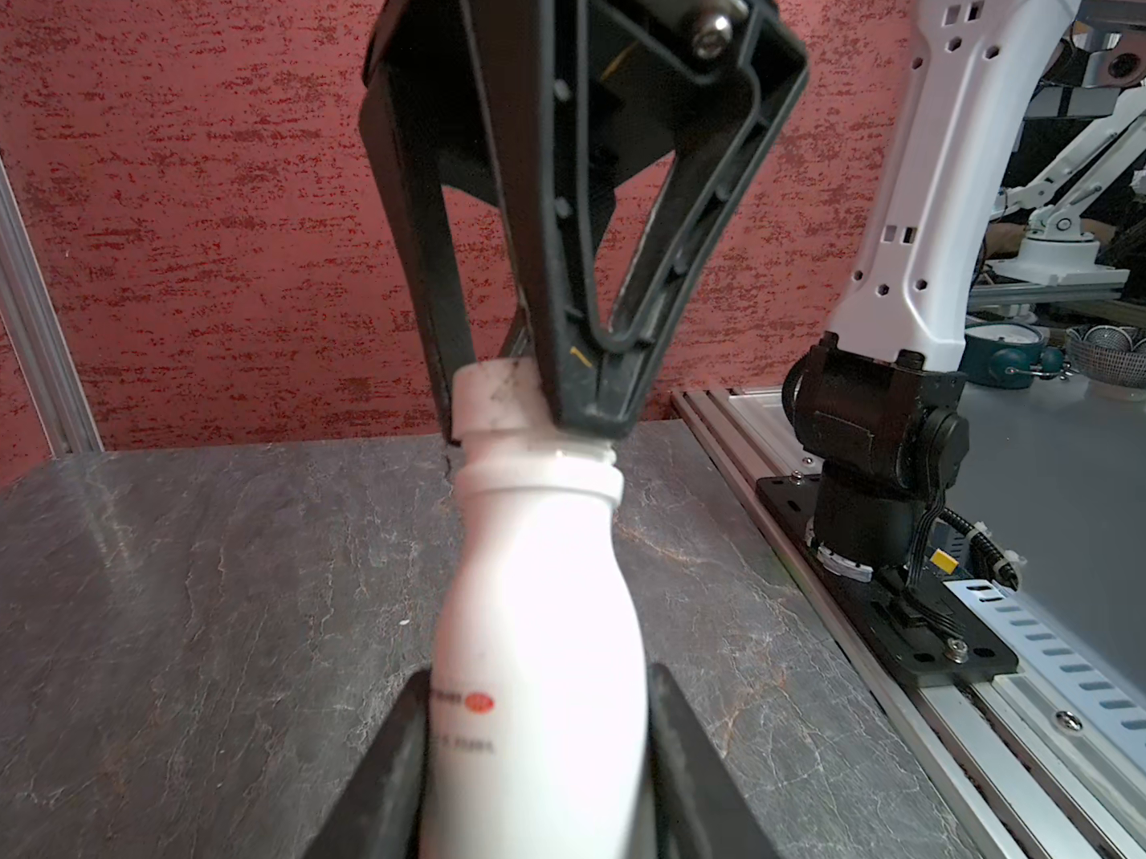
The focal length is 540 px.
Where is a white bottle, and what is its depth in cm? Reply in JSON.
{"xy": [539, 692], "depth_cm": 7.2}
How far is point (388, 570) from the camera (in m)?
0.411
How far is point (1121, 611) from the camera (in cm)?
34.7
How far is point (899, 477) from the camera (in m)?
0.306
